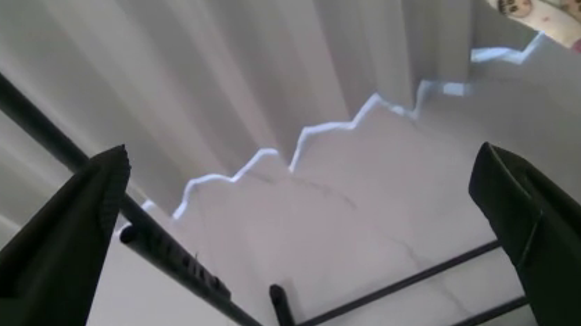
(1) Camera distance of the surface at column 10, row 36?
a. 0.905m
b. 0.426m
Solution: a
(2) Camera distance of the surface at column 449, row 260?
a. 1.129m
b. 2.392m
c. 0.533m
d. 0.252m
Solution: a
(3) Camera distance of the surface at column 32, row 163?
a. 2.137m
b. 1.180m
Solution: b
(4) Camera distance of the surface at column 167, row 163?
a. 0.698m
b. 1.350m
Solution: b
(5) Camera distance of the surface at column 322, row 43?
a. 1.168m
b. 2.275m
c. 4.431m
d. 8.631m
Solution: a
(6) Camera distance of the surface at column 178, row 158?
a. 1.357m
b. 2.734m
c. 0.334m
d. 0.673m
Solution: a
